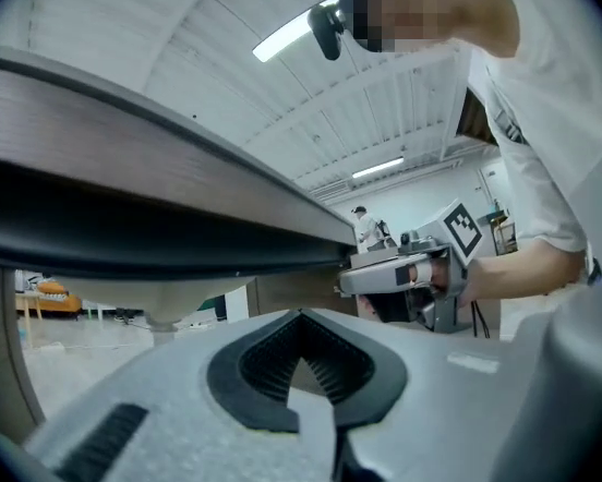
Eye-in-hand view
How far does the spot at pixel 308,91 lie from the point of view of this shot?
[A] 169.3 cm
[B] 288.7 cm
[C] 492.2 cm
[A] 169.3 cm
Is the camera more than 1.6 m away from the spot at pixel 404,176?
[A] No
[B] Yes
[B] Yes
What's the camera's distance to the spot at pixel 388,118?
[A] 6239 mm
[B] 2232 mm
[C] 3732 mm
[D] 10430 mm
[B] 2232 mm
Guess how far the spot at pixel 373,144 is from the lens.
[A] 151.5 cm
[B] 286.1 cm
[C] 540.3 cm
[B] 286.1 cm
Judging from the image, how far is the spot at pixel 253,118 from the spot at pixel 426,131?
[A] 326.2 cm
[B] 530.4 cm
[A] 326.2 cm
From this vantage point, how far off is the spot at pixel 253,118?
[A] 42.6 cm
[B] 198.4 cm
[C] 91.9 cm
[B] 198.4 cm
